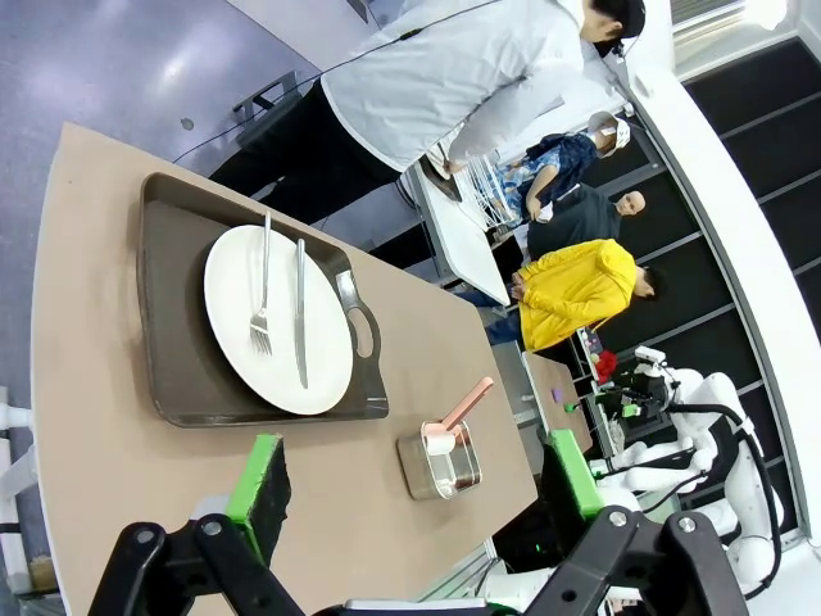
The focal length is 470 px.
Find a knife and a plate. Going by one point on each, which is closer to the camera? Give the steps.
Knife: pixel (300, 243), depth: about 64.3 cm
Plate: pixel (235, 257), depth: about 53.0 cm
Compare the depths: 53.0 < 64.3
Answer: plate
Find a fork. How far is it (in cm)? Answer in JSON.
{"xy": [261, 340], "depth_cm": 52.6}
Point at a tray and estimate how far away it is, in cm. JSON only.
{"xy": [198, 392], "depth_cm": 43.4}
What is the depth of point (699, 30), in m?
3.030
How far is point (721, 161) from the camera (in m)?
3.206
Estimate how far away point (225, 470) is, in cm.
42.3
